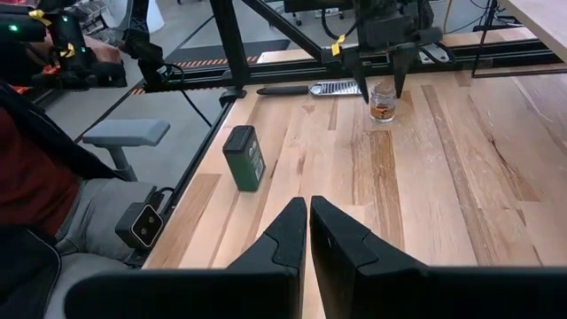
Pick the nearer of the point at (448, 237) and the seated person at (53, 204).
The point at (448, 237)
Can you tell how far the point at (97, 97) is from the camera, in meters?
~2.899 meters
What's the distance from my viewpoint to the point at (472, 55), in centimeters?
~57.8 centimeters
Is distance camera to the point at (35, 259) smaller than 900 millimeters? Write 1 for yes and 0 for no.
1
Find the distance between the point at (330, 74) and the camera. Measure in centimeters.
~63.6 centimeters
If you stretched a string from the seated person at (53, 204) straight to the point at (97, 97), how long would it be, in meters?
~2.790 meters
